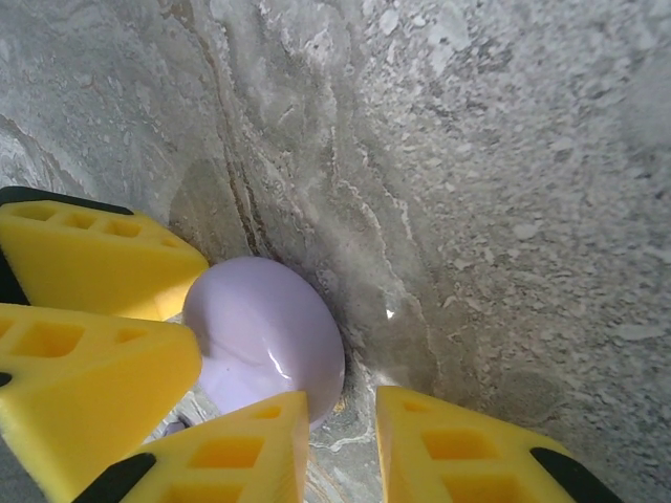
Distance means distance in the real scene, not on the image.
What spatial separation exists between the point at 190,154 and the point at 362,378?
0.083 metres

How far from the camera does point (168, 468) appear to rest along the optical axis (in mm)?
60

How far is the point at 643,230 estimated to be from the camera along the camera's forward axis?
6.0 cm

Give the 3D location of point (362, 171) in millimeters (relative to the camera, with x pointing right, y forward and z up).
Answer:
(5, 88, 17)

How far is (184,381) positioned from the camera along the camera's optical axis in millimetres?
98

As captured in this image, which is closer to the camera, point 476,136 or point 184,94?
point 476,136

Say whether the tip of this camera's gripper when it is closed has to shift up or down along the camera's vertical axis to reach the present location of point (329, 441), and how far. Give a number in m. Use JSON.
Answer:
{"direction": "down", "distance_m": 0.020}

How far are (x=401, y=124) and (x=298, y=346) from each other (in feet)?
0.166

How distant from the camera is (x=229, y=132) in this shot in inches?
4.39

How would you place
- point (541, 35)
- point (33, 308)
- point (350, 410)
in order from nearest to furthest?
point (541, 35), point (33, 308), point (350, 410)

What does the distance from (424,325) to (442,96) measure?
46 millimetres

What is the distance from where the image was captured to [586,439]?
73 millimetres

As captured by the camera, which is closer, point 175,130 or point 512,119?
point 512,119

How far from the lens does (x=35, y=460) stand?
0.251ft

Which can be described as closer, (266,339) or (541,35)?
(541,35)

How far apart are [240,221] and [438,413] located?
2.93 inches

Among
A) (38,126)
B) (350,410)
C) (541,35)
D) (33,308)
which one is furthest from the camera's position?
(38,126)

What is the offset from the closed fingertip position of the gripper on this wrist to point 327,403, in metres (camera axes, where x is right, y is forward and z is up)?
(-0.003, 0.003, 0.000)

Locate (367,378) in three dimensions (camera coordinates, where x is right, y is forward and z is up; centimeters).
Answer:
(0.8, 10.3, -3.2)

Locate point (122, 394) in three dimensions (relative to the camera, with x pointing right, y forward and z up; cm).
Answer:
(-4.5, 8.5, -3.0)

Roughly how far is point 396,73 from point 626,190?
0.044m

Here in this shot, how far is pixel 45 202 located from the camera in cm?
12.4

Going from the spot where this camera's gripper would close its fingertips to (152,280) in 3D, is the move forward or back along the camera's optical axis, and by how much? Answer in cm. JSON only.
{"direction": "forward", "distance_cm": 2.9}

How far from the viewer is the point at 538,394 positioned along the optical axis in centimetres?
7.7

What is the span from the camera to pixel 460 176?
0.247ft

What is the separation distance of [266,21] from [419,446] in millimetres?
94

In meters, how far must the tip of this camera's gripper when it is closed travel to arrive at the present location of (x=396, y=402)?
0.017
